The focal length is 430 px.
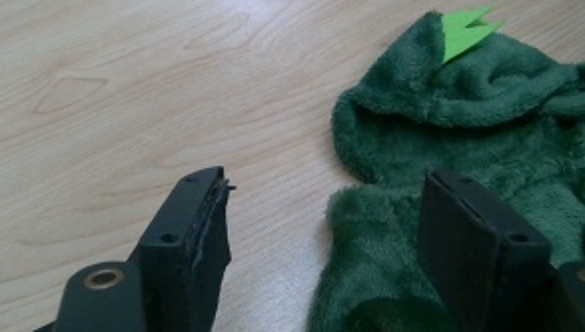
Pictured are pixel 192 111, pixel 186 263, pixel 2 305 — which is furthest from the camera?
pixel 192 111

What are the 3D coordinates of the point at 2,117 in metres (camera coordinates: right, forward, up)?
(-0.117, 0.171, 0.020)

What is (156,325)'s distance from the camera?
0.073 metres

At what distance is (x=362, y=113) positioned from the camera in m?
0.174

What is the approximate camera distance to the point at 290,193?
163mm

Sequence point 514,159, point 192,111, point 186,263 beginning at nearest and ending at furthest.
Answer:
point 186,263, point 514,159, point 192,111

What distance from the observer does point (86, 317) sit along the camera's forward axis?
0.058 m

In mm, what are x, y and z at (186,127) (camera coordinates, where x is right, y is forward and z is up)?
(-43, 175, 16)

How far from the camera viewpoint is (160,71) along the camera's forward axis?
189mm

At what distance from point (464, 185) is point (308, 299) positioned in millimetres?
74

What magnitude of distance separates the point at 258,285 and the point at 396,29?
0.141 m

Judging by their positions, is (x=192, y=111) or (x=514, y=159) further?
(x=192, y=111)

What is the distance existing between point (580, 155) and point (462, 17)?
0.249 ft

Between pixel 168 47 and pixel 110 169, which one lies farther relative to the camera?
pixel 168 47

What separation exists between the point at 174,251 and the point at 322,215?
0.311 ft

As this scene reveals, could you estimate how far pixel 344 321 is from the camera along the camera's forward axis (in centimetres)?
12.8

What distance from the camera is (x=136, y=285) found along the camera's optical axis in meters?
0.064

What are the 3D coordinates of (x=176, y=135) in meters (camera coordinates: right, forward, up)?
(-0.046, 0.173, 0.012)

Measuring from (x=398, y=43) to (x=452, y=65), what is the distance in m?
0.027

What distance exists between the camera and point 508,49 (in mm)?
179

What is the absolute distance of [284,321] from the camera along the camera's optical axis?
0.139 metres

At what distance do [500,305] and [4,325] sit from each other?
141 millimetres

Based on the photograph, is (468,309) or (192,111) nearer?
(468,309)
